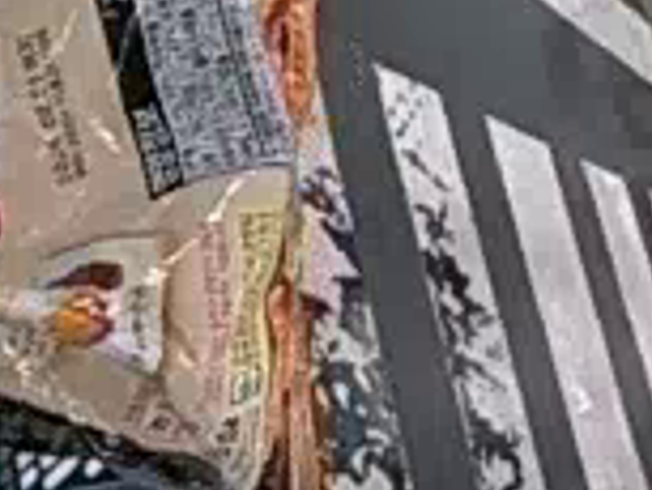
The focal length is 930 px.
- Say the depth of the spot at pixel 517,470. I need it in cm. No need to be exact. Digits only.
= 261
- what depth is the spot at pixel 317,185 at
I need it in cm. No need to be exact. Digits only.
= 223
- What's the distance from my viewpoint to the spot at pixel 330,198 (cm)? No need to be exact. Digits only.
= 226
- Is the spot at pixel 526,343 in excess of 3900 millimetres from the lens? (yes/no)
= no
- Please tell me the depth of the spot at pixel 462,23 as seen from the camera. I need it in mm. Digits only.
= 3430
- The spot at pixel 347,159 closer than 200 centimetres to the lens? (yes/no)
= no
